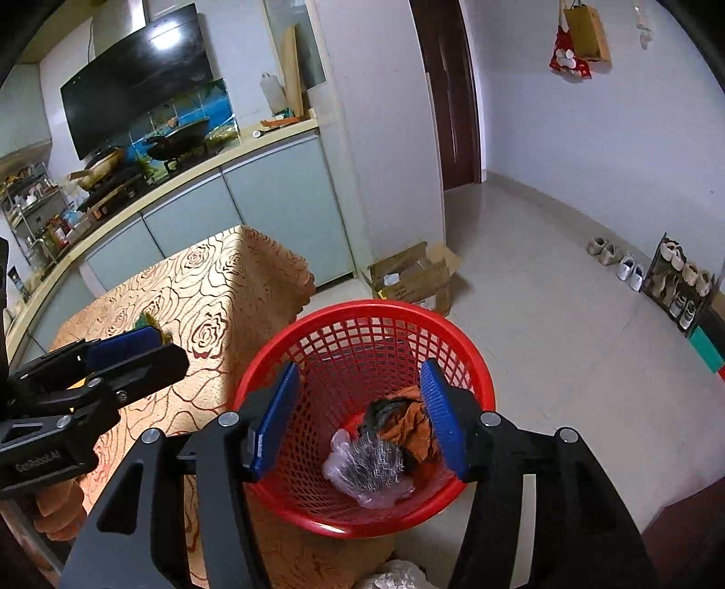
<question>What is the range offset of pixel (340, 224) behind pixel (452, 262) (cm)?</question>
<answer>20.3 cm</answer>
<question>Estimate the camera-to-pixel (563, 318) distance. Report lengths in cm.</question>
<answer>94.3 cm</answer>
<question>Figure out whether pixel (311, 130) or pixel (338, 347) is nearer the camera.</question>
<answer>pixel (338, 347)</answer>
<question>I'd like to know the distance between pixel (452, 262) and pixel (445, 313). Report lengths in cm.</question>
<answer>22.8 cm</answer>
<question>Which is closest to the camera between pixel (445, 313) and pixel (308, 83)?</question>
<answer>pixel (308, 83)</answer>
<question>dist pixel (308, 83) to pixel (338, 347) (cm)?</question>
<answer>97.5 cm</answer>
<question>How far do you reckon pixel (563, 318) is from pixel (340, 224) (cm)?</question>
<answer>104.4 cm</answer>
